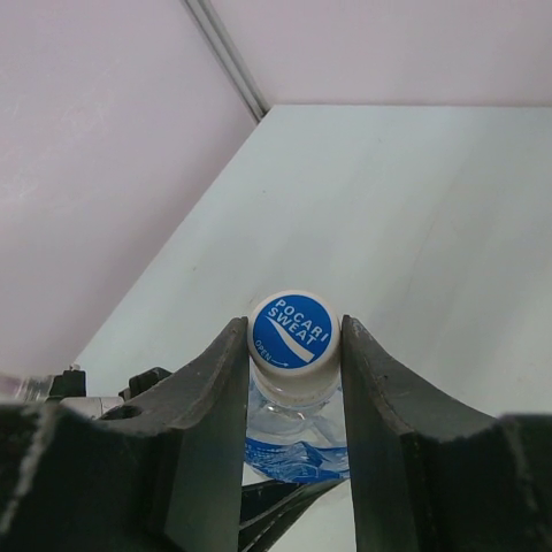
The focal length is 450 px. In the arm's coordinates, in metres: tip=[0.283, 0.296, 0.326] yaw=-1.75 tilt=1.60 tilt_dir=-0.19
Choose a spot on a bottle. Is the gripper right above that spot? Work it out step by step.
Bottle: at (296, 422)
Going straight down, the gripper lands at: (295, 329)
Error right in the picture ~ -0.023 m
Error up in the picture ~ -0.010 m
Picture right, in the arm's axes = (cos(yaw), sin(yaw)) = (cos(-1.75), sin(-1.75)) = (-0.178, -0.984)
Picture up, in the arm's axes = (-sin(yaw), cos(yaw)) = (0.984, -0.178)
Move = error right * picture right + error up * picture up = -0.023 * (-0.178, -0.984) + (-0.010) * (0.984, -0.178) = (-0.006, 0.024) m
New position = tip + move = (0.283, 0.296) + (-0.006, 0.024) = (0.277, 0.320) m
Length of the move = sqrt((-0.006)**2 + 0.024**2) = 0.025 m
Lined up (within 0.02 m)? 0.025 >= 0.02, so no
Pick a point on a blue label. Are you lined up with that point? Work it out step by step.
Blue label: at (292, 328)
Going straight down, the gripper lands at: (295, 329)
Error right in the picture ~ 0.006 m
Error up in the picture ~ -0.009 m
Picture right, in the arm's axes = (cos(yaw), sin(yaw)) = (cos(-1.75), sin(-1.75)) = (-0.178, -0.984)
Picture up, in the arm's axes = (-sin(yaw), cos(yaw)) = (0.984, -0.178)
Move = error right * picture right + error up * picture up = 0.006 * (-0.178, -0.984) + (-0.009) * (0.984, -0.178) = (-0.010, -0.004) m
New position = tip + move = (0.283, 0.296) + (-0.010, -0.004) = (0.273, 0.292) m
Length of the move = sqrt((-0.010)**2 + (-0.004)**2) = 0.011 m
Lined up (within 0.02 m)? 0.011 < 0.02, so yes
